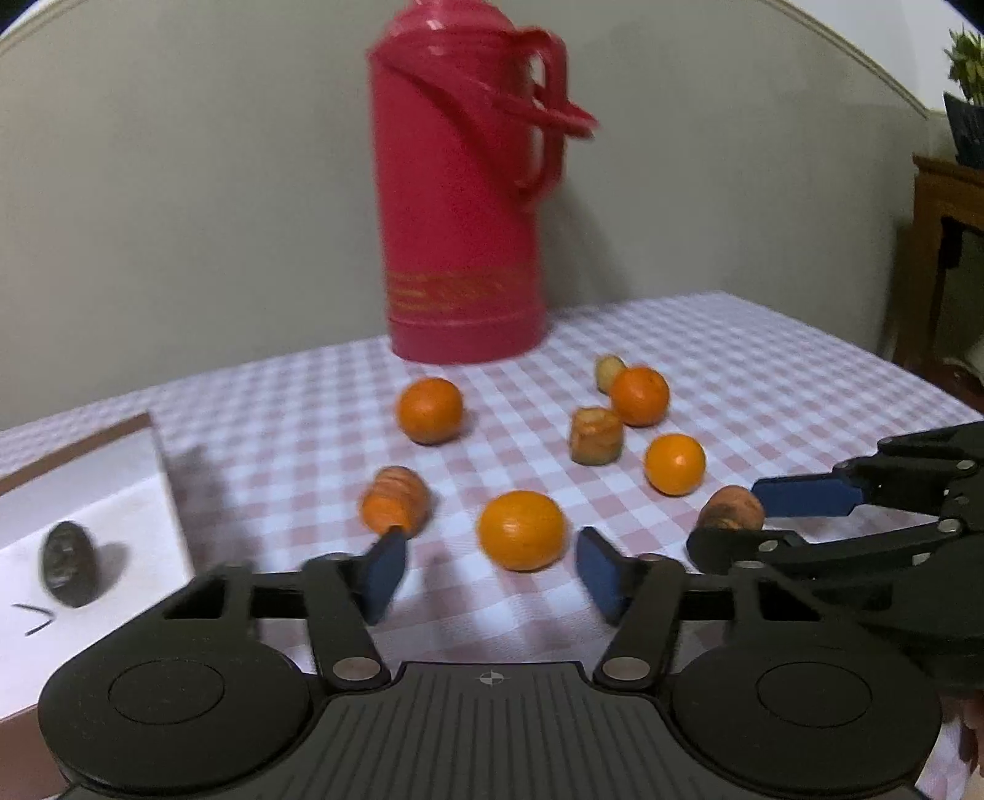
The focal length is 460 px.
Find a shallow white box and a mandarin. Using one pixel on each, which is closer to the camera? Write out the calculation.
Shallow white box: at (107, 482), depth ~ 22.0 cm
Mandarin: at (428, 407), depth ~ 26.0 cm
Compare the depths: 22.0 < 26.0
Answer: shallow white box
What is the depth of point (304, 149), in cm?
38.6
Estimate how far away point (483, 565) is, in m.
0.188
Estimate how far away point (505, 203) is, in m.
0.333
